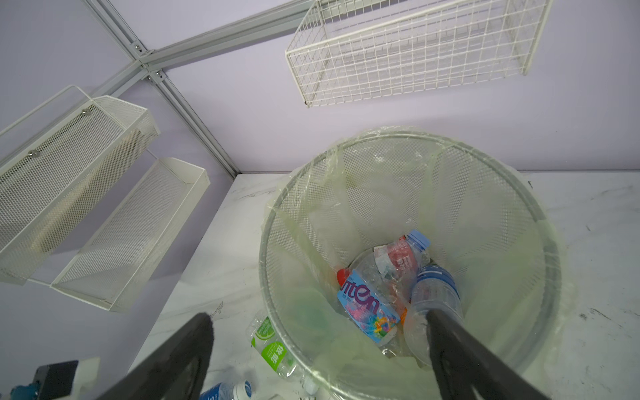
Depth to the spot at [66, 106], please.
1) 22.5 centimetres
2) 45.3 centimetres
2
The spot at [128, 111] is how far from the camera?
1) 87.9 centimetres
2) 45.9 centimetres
2
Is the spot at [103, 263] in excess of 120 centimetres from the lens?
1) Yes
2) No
2
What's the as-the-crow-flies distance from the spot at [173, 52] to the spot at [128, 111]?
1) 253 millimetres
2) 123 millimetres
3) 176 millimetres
3
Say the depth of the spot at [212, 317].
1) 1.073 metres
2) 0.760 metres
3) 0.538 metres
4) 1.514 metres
3
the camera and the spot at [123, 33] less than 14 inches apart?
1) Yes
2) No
2
